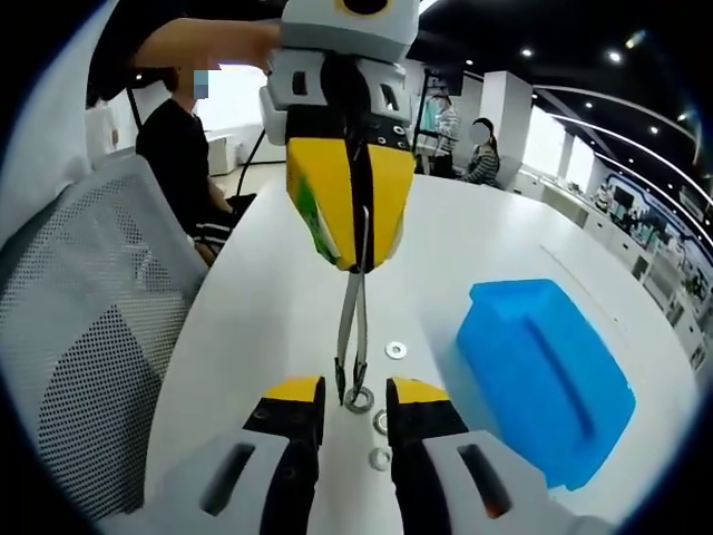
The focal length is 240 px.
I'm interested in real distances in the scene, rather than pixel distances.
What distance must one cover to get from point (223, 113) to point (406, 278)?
200.48 inches

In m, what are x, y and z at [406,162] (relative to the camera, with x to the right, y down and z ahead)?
(0.020, -0.045, 0.087)

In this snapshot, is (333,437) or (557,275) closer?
(333,437)

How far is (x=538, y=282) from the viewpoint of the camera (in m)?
0.18

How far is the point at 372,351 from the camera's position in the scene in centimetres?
17.2

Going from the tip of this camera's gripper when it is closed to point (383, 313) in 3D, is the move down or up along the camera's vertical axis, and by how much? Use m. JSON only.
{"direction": "up", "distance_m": 0.025}

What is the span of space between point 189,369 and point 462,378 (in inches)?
8.14

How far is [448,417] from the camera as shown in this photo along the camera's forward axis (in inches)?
2.74

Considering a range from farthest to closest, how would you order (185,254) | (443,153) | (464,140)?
(464,140), (443,153), (185,254)

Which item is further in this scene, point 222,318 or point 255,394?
point 222,318

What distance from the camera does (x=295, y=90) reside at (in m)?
0.08

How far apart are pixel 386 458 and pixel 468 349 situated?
0.347 ft

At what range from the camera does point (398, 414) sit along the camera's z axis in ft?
0.24

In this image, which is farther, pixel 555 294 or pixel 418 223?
pixel 418 223

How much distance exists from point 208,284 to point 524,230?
604 mm

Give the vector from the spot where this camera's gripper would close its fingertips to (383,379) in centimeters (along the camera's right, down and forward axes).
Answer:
(1.4, 1.3, 2.7)

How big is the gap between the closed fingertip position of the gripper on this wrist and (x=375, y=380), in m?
0.03

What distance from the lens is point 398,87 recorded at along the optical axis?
0.331 ft

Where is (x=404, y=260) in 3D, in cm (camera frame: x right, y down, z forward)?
(5.7, -1.5, 28.0)

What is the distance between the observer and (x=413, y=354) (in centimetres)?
17.2

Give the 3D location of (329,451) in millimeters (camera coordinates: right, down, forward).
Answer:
(-17, 104, 107)

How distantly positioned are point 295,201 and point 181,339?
16.5cm

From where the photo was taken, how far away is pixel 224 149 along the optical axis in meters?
3.15

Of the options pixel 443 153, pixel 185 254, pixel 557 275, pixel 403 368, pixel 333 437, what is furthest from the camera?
pixel 443 153

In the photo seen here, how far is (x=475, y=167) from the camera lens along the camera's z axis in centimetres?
188.6

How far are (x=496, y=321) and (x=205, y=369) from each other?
20.8cm

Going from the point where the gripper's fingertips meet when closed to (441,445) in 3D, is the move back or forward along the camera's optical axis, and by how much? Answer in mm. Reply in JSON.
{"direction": "back", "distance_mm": 74}
